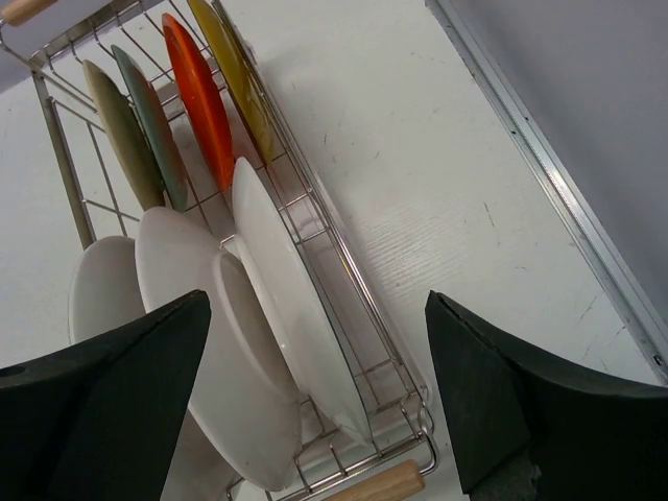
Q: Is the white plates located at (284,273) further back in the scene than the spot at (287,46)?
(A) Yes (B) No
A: B
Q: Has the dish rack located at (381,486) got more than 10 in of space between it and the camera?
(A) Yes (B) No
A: B
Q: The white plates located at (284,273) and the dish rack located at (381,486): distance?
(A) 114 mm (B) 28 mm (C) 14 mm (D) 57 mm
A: A
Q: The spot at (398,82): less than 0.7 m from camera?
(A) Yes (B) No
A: A
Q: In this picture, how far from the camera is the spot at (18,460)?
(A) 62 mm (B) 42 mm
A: A
